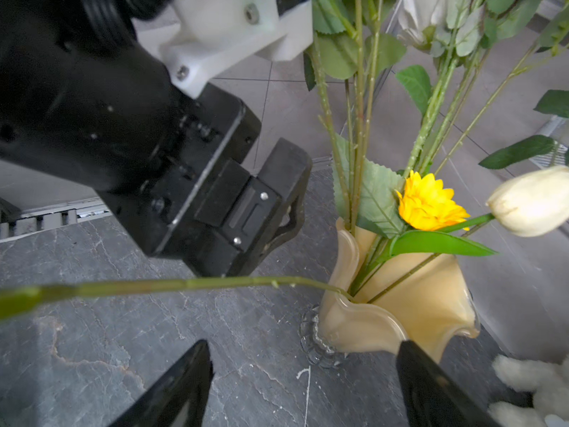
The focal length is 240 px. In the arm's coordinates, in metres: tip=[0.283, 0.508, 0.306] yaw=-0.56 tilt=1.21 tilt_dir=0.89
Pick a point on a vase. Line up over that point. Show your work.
Vase: pixel (424, 306)
Going straight down, the gripper lands at: (238, 412)
Offset right in the picture ≈ 0.156 m
Offset up in the picture ≈ 0.074 m
Picture right, in the arm's axes = (cos(yaw), sin(yaw)) = (cos(-0.56), sin(-0.56)) = (0.847, -0.531)
Picture up, in the arm's axes = (-sin(yaw), cos(yaw)) = (0.531, 0.847)
Move = offset right × picture right + offset up × picture up = 0.156 × (0.847, -0.531) + 0.074 × (0.531, 0.847) = (0.171, -0.020) m
New position = tip + move = (0.283, 0.508) + (0.171, -0.020) = (0.454, 0.488) m
Distance to move = √(0.171² + (-0.020)²) = 0.172 m
Lined up to begin with (within 0.02 m)? 0.172 ≥ 0.02, so no
